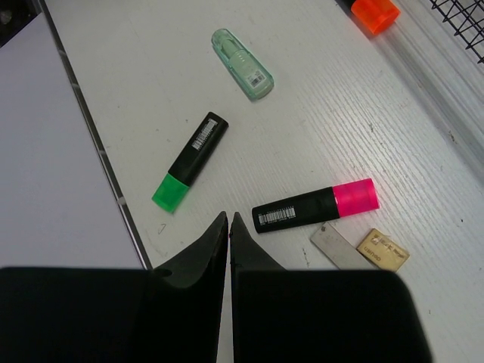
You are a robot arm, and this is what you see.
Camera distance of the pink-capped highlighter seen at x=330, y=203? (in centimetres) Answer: 24.3 centimetres
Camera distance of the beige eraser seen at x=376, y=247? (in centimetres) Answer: 23.4 centimetres
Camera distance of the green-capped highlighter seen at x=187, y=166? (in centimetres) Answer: 28.6 centimetres
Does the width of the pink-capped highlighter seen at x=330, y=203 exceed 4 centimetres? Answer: No
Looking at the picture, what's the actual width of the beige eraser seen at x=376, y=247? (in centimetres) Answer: 2.2 centimetres
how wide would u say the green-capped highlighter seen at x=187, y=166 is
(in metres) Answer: 0.026 metres
